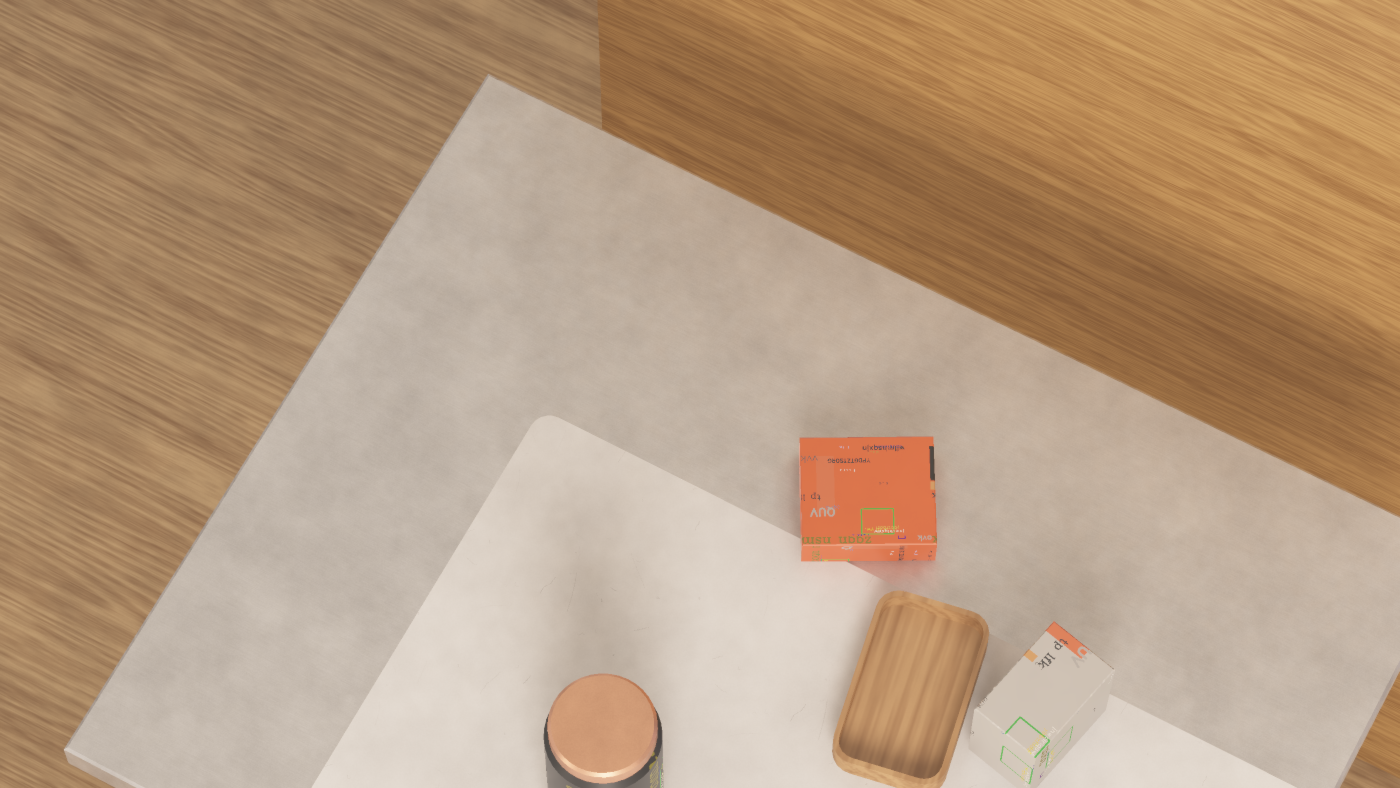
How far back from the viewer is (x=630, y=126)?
11.755 ft

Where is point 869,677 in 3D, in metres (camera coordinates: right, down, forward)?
(0.106, 0.178, 3.035)

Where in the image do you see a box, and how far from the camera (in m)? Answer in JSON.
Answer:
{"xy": [867, 499], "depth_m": 3.057}

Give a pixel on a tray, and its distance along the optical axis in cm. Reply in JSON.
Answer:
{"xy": [910, 691], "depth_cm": 303.2}

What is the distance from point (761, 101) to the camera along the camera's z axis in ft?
11.266

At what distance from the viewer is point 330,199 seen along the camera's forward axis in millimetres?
4120

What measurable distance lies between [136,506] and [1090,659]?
49.62 inches

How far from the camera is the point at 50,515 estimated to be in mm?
4003

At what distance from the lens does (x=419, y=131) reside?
13.604 feet

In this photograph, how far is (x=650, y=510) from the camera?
10.118 feet

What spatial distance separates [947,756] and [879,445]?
0.689 ft

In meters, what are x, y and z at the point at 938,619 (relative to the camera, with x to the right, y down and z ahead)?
(0.151, 0.142, 3.051)

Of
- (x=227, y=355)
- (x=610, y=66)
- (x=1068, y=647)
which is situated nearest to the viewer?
(x=1068, y=647)

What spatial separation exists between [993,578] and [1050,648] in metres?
0.110

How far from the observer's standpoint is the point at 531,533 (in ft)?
10.097

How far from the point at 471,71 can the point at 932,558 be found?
121.8cm

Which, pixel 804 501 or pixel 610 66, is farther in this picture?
pixel 610 66

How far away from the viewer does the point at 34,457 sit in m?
4.024
